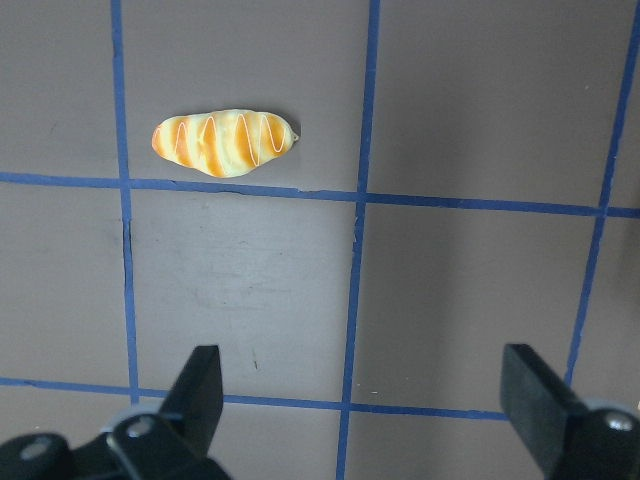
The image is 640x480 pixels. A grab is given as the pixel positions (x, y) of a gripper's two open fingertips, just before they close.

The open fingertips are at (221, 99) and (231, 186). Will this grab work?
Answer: Yes

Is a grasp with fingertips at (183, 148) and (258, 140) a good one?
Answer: No

